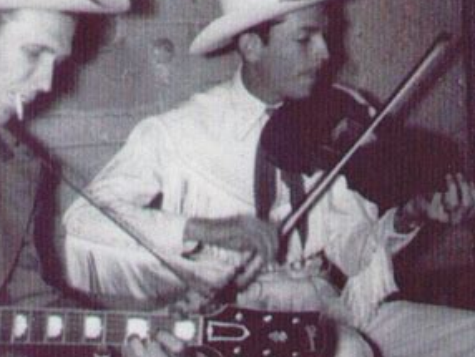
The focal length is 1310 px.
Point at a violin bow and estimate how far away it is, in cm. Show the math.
Position in the image: (371, 128)
Edges: (279, 238), (450, 35)
Size in pixels = sqrt((450 - 279)**2 + (238 - 35)**2) = 265 px
Actual size ~ 46.5 cm
Distance from the camera = focal length * actual size / size in pixels = 1310 * 46.5 / 265 = 229.9 cm
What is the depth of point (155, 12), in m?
2.246
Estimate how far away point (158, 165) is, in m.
2.215
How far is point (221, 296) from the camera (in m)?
2.153
